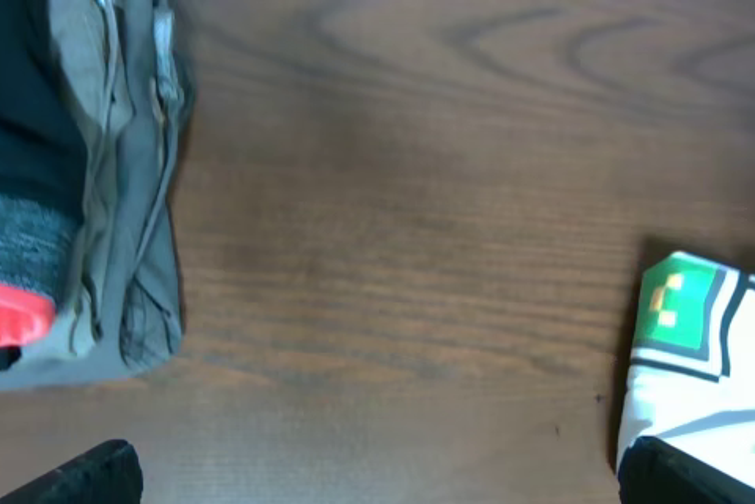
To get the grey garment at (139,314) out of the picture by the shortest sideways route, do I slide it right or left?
Left
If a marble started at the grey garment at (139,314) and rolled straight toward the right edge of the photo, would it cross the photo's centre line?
Yes
